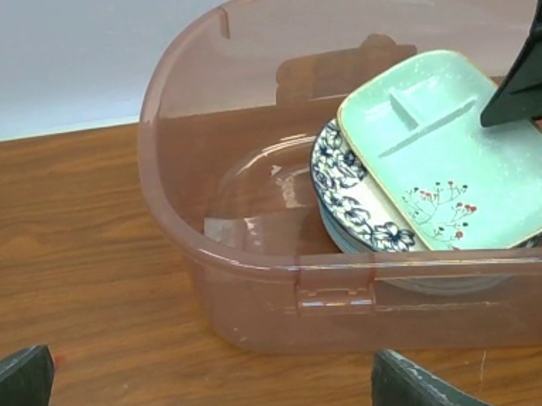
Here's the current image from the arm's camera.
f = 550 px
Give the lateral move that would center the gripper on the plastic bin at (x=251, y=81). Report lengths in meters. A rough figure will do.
right 0.02 m
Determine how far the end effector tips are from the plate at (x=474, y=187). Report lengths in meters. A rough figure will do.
approx. 0.41 m
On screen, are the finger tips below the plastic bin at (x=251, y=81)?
yes
